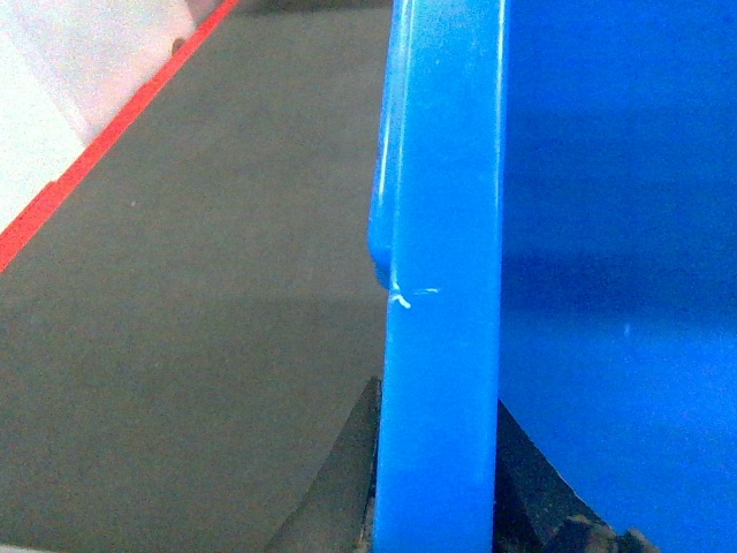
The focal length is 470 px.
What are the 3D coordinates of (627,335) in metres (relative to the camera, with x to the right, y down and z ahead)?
(0.119, 0.024, 0.222)

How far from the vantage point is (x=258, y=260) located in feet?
1.669

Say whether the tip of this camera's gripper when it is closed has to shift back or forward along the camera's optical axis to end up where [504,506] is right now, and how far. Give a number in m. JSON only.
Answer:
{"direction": "back", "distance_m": 0.027}

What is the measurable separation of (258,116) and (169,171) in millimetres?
155

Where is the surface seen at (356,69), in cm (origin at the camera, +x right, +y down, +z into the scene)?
(-3.7, -35.7, 76.2)

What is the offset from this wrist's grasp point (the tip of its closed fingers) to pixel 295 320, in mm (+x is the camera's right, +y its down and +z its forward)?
(-89, 10, 345)

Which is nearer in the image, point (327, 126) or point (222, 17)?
point (327, 126)

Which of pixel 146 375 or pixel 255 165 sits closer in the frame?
pixel 146 375

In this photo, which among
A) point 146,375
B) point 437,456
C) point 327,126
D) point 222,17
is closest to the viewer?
point 437,456

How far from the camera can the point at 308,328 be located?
0.437 meters

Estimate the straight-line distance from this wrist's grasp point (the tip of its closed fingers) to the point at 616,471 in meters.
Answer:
0.151

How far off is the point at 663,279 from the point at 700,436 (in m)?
0.072

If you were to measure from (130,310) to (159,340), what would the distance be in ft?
0.199

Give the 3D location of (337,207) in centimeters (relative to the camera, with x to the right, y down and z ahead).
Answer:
(-4.9, -9.4, 55.5)

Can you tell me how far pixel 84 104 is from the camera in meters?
0.826

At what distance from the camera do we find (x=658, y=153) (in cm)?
21.8

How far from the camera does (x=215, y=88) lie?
772 mm

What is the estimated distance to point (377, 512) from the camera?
66 mm

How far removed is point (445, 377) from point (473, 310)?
0.033 ft

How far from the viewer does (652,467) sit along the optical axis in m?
0.201

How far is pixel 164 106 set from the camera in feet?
2.540

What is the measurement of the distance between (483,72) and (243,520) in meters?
0.344

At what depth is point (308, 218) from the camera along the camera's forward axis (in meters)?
0.546

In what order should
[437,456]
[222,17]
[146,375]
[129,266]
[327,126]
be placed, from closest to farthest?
[437,456] → [146,375] → [129,266] → [327,126] → [222,17]

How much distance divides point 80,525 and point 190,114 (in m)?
0.607

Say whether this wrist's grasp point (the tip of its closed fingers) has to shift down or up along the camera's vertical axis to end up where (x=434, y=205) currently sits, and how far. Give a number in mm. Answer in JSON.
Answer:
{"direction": "up", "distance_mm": 35}

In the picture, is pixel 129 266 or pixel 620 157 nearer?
pixel 620 157
